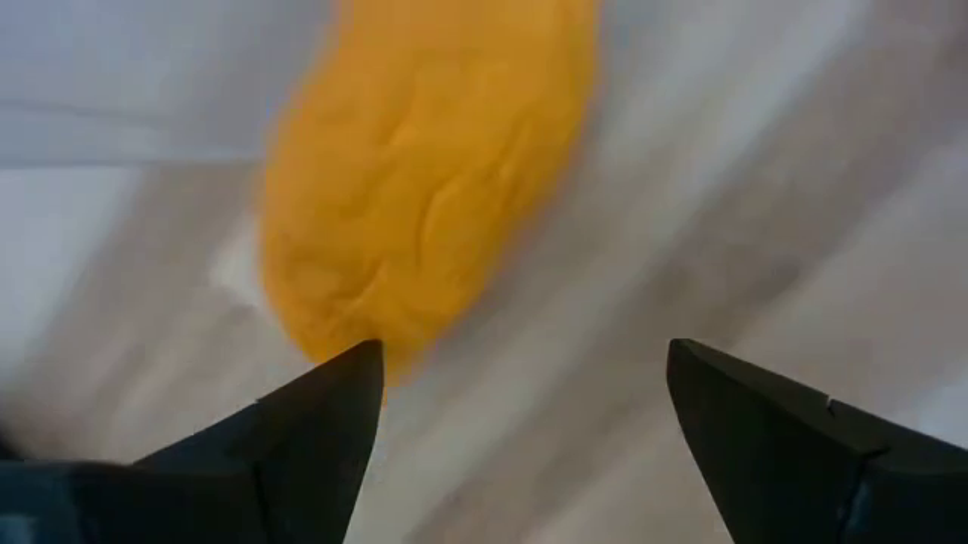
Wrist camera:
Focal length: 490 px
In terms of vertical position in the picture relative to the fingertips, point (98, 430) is further down.
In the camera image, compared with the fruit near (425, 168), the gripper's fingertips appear lower.
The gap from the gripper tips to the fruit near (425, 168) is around 2 in.
